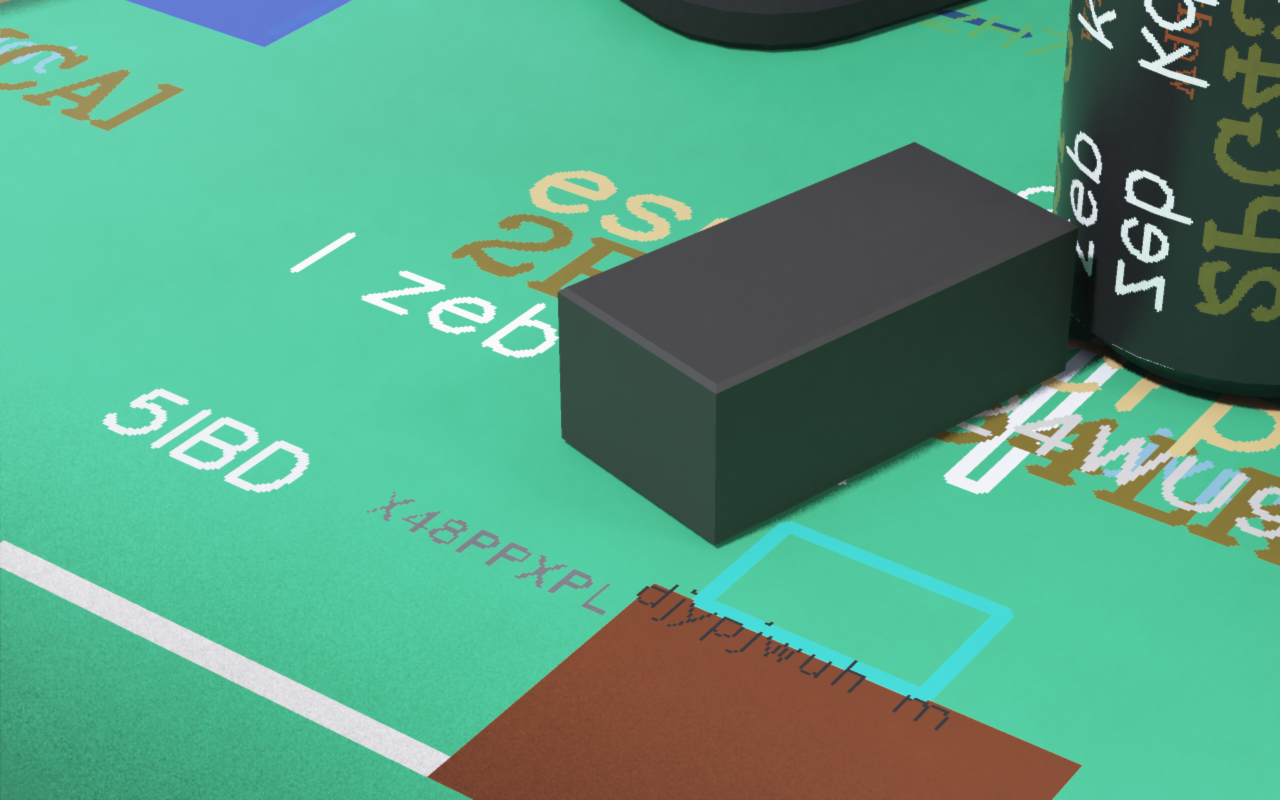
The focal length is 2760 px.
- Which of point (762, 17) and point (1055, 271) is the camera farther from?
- Point (762, 17)
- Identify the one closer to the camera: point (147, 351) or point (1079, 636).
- Point (1079, 636)
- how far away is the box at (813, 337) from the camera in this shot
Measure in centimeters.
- 36.4 cm
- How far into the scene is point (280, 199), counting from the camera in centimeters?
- 44.9 cm
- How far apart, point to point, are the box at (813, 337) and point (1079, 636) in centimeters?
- 5.2 cm
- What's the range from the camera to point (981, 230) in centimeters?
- 38.7 cm
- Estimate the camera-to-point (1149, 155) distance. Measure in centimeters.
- 37.9 cm
